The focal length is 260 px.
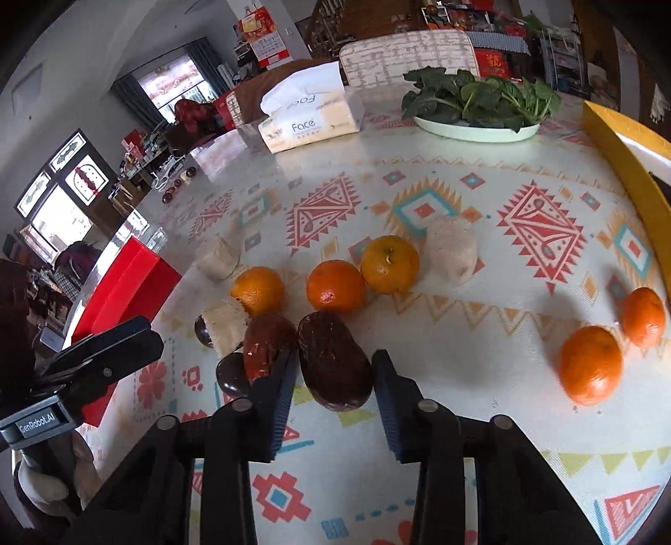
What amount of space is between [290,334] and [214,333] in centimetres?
4.9

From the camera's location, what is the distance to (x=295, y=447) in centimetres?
11.9

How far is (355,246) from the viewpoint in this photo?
7.25 inches

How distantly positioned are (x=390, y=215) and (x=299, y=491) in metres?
0.194

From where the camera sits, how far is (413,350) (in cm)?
12.8

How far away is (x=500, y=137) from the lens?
0.602 feet

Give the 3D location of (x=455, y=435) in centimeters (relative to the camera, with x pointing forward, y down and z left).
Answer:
(6.0, 4.3, -3.6)

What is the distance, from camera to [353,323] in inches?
5.90

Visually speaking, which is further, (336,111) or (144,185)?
(144,185)

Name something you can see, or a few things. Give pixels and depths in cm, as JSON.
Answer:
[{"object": "redder date", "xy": [268, 340], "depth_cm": 12.7}, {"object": "large dark red date", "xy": [335, 360], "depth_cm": 10.8}]

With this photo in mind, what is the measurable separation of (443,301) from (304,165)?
0.803ft

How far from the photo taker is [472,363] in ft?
0.366

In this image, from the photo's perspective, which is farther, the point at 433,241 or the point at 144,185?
the point at 144,185

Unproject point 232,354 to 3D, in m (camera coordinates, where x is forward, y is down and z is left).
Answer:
(0.140, 0.038, 0.058)

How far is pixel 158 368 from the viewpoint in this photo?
19.3cm

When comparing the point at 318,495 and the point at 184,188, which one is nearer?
the point at 318,495

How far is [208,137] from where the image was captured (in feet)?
9.269

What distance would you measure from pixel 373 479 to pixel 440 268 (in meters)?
0.115
